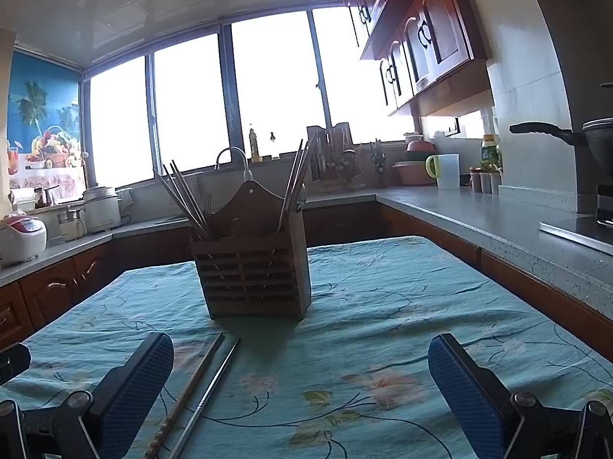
[request] From which side should air be blown at the shiny metal chopstick at pixel column 177, row 450 to move it away from the photo's middle, left or right?
[reply] right
[request] Pushing it away from the image centre, which direction does the brown wooden chopstick at pixel column 166, row 427 go: left or right?
[reply] left
